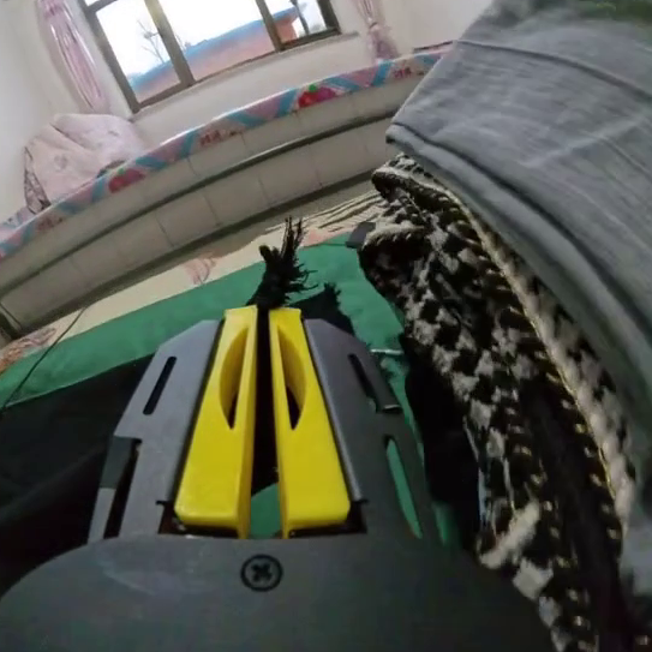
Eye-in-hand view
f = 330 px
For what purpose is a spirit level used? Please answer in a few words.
Checking whether a surface is level

Estimate the distance from the camera to the spot @ x=18, y=465. In millimetres, please.
445

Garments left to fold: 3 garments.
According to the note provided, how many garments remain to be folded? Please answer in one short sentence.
3 garments remain to be folded.

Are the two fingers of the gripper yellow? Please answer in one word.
Yes

Does the green blanket @ x=133, y=335 appear deeper in the image than the black-and-white knit @ x=522, y=357?
Yes.

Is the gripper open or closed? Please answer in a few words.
Nearly closed, with a narrow gap

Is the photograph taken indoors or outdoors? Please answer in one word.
Indoors

